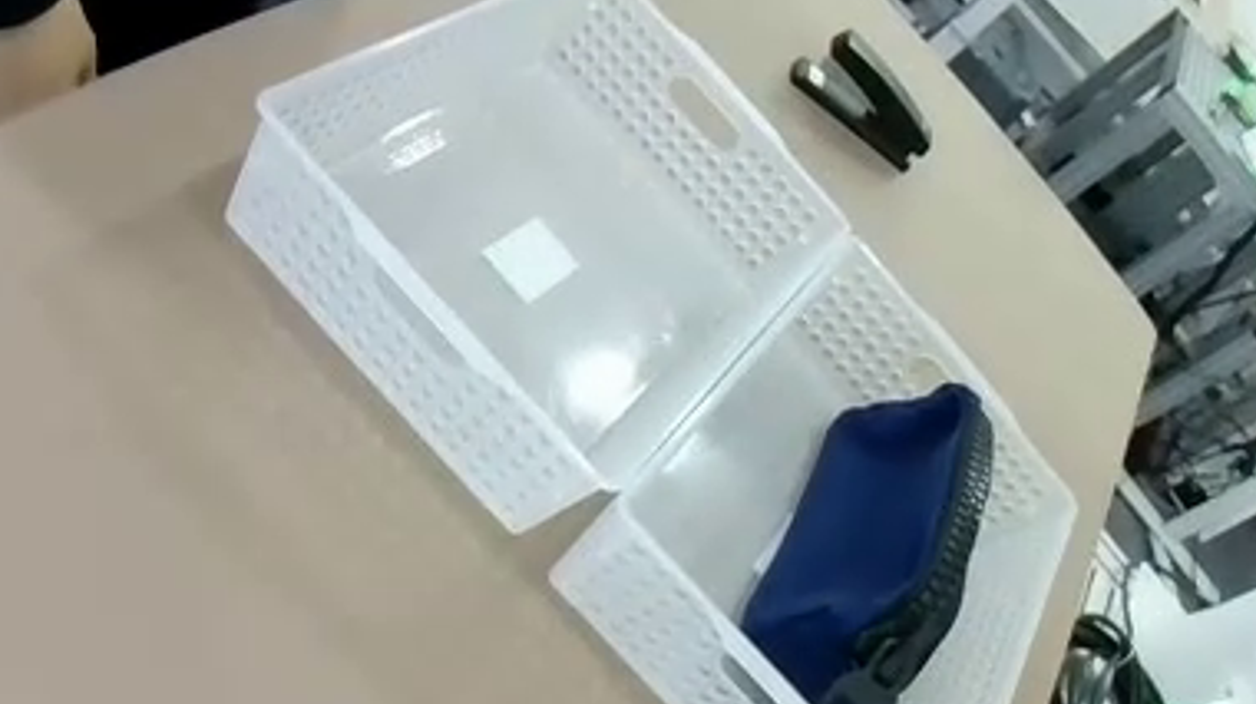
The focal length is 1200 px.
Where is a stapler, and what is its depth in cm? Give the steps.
Pixel: (857, 90)
Opposite edges: (831, 64), (920, 153)
Size in pixels = sqrt((920 - 831)**2 + (153 - 64)**2) = 126 px
Real size ~ 9.7 cm
Distance from the camera = focal length * real size / size in pixels = 1200 * 9.7 / 126 = 92.4 cm
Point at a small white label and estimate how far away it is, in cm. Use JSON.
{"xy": [533, 259], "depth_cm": 60.5}
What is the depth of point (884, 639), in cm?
51.5
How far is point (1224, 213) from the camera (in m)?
2.261
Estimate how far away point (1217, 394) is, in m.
2.763
